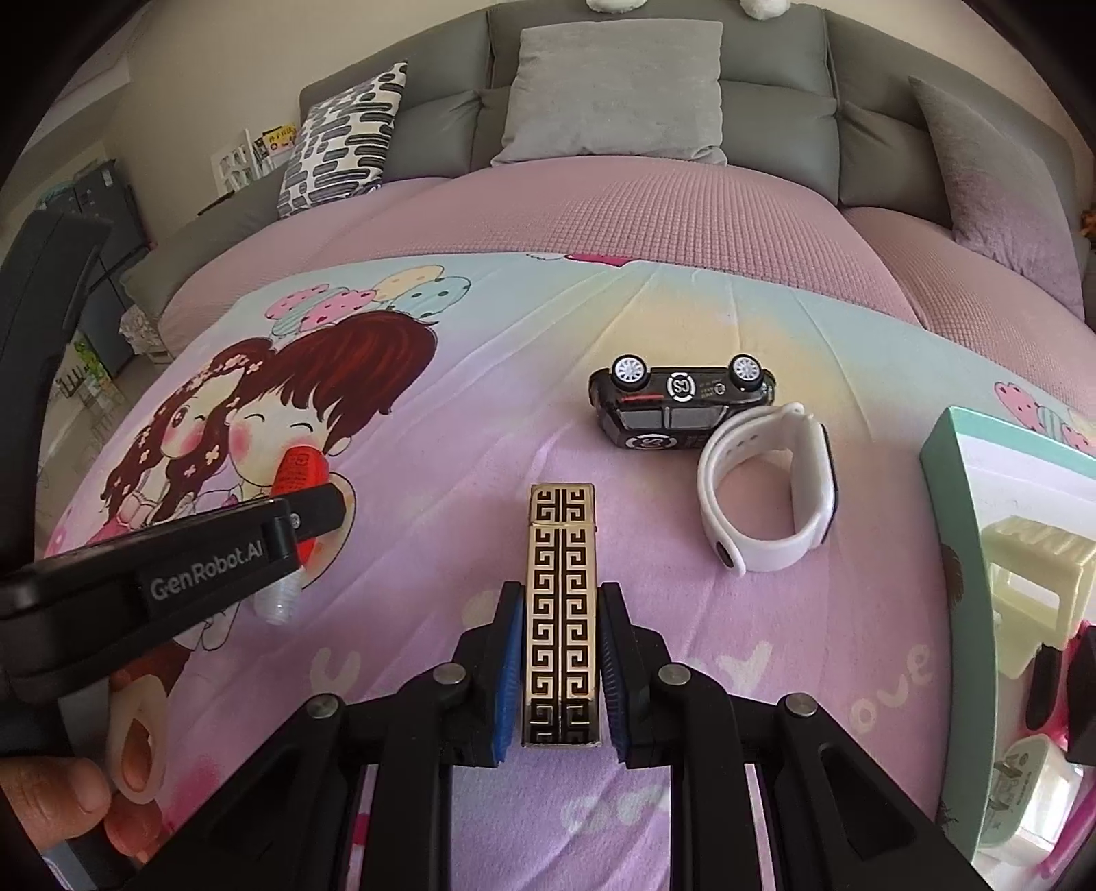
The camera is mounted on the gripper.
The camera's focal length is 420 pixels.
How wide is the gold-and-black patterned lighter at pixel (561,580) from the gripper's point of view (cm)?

1.8 cm.

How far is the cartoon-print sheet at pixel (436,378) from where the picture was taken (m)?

0.201 m.

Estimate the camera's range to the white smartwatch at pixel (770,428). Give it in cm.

13.8 cm.

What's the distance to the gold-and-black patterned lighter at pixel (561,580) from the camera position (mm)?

113 mm.

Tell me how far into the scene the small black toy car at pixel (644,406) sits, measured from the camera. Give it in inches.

5.7 in.

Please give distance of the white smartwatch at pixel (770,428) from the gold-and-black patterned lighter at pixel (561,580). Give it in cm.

9.3 cm.

